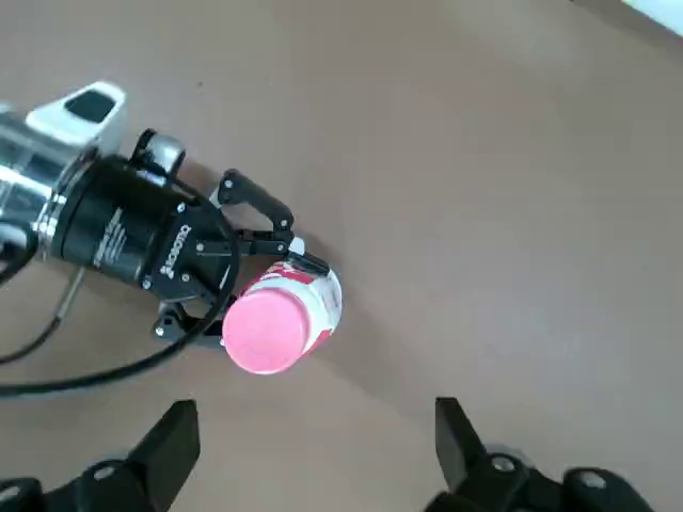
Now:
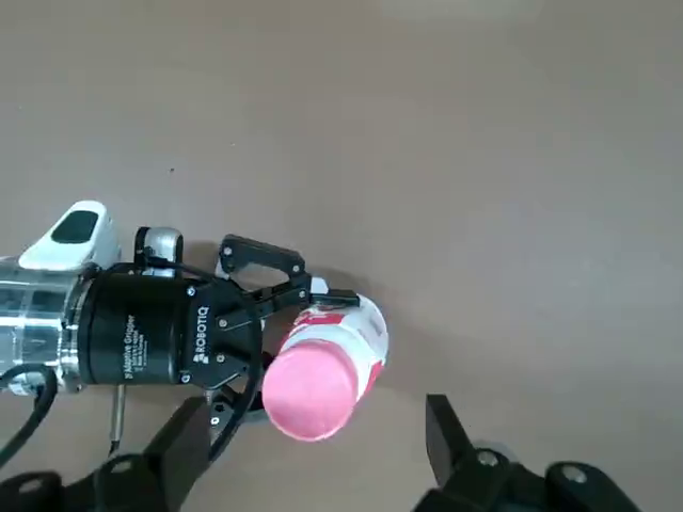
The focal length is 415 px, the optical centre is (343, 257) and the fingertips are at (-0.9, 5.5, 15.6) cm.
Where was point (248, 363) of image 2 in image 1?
[210, 291]
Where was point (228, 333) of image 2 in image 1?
[201, 258]
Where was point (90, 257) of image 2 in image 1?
[94, 140]
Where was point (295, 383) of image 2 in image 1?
[255, 320]
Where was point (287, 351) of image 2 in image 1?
[258, 291]
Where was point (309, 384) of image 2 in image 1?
[268, 326]
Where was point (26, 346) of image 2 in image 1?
[11, 201]
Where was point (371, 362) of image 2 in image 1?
[323, 327]
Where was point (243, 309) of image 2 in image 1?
[225, 241]
